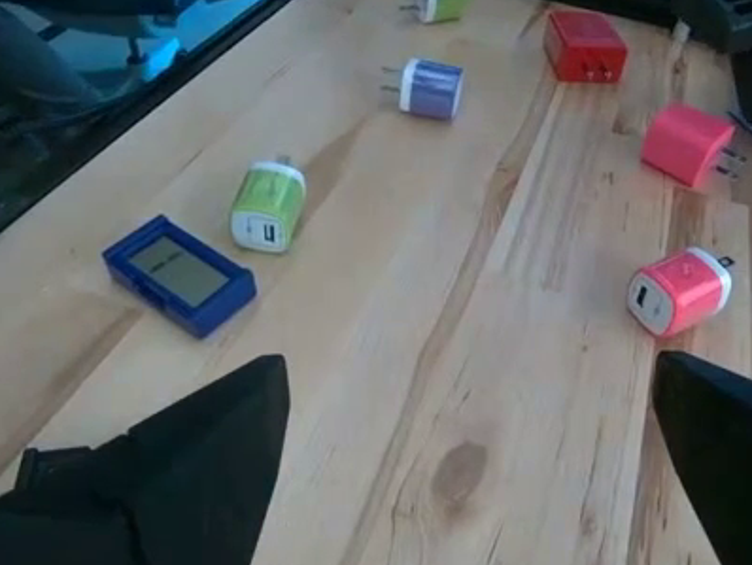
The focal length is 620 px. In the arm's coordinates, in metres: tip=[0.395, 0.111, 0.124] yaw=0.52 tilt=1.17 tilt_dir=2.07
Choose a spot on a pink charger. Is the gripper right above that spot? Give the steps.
Pink charger: pixel (681, 290)
Spot straight below the gripper: below the picture
Gap right in the picture ≈ 0.108 m
Gap up in the picture ≈ 0.125 m
Picture right, in the arm's axes = (cos(yaw), sin(yaw)) = (cos(0.52), sin(0.52)) = (0.868, 0.497)
Picture up, in the arm's axes = (-sin(yaw), cos(yaw)) = (-0.497, 0.868)
Move = gap right × picture right + gap up × picture up = 0.108 × (0.868, 0.497) + 0.125 × (-0.497, 0.868) = (0.032, 0.162) m
New position = tip + move = (0.395, 0.111) + (0.032, 0.162) = (0.427, 0.273) m
Length of the move = √(0.032² + 0.162²) = 0.165 m
Lined up (within 0.02 m)? 0.165 ≥ 0.02, so no
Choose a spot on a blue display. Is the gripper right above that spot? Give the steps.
Blue display: pixel (163, 263)
Spot straight below the gripper: below the picture
Gap right in the picture ≈ -0.125 m
Gap up in the picture ≈ 0.137 m
Picture right, in the arm's axes = (cos(yaw), sin(yaw)) = (cos(0.52), sin(0.52)) = (0.868, 0.497)
Picture up, in the arm's axes = (-sin(yaw), cos(yaw)) = (-0.497, 0.868)
Move = gap right × picture right + gap up × picture up = -0.125 × (0.868, 0.497) + 0.137 × (-0.497, 0.868) = (-0.177, 0.057) m
New position = tip + move = (0.395, 0.111) + (-0.177, 0.057) = (0.218, 0.168) m
Length of the move = √((-0.177)² + 0.057²) = 0.186 m
Lined up (within 0.02 m)? 0.186 ≥ 0.02, so no
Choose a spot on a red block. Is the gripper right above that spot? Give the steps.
Red block: pixel (584, 44)
Spot straight below the gripper: below the picture
Gap right in the picture ≈ 0.104 m
Gap up in the picture ≈ 0.351 m
Picture right, in the arm's axes = (cos(yaw), sin(yaw)) = (cos(0.52), sin(0.52)) = (0.868, 0.497)
Picture up, in the arm's axes = (-sin(yaw), cos(yaw)) = (-0.497, 0.868)
Move = gap right × picture right + gap up × picture up = 0.104 × (0.868, 0.497) + 0.351 × (-0.497, 0.868) = (-0.084, 0.356) m
New position = tip + move = (0.395, 0.111) + (-0.084, 0.356) = (0.311, 0.467) m
Length of the move = √((-0.084)² + 0.356²) = 0.366 m
Lined up (within 0.02 m)? 0.366 ≥ 0.02, so no
